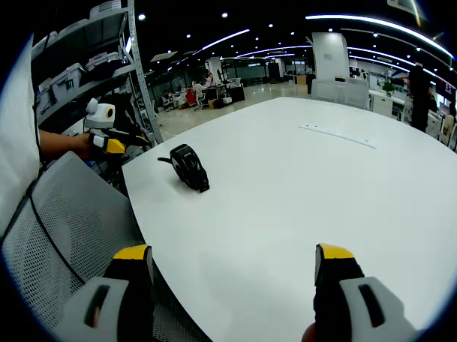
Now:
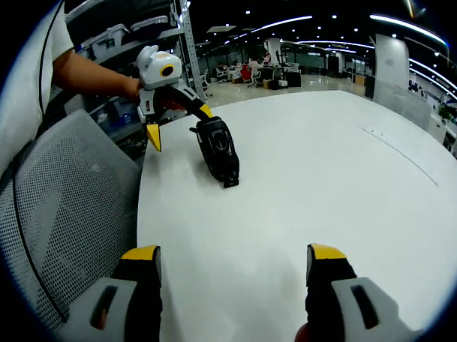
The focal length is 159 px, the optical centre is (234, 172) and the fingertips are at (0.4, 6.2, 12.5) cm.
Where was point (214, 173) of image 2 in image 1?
[190, 184]
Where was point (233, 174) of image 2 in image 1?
[204, 182]
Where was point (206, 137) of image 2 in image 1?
[180, 159]
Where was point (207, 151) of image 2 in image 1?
[182, 170]
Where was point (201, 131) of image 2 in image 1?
[176, 156]
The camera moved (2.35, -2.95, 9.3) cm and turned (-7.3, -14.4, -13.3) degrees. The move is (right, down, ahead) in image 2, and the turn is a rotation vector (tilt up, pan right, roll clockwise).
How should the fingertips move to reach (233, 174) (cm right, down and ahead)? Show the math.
Match in image 1: (204, 182)
Lens distortion: small
Without the rotation = (204, 182) rotated by (7.3, 14.4, 13.3) degrees = (245, 159)
Parallax in y = 159 - 174 = -15 px
Pixels from centre = 159 - 172 = -13 px
Depth = (focal length * move down - pixels from centre * move ahead) / parallax = (159 * (-2.95) - (-13) * 9.3) / (-15) = (-469.05 - (-120.9)) / (-15) = -348.15 / (-15) = 23.2 cm
Right of the camera = (x - centre x) * depth / focal length = (233 - 234) * 23.2 / 159 = -0.1 cm
Down from the camera = (y - centre y) * depth / focal length = (174 - 172) * 23.2 / 159 = 0.3 cm
From the fingertips = (right, down, depth) - fingertips = (-0.1, 0.3, 23.2) - (0.4, 6.2, 12.5) = (-0.5, -5.9, 10.7) cm
Between the fingers? no
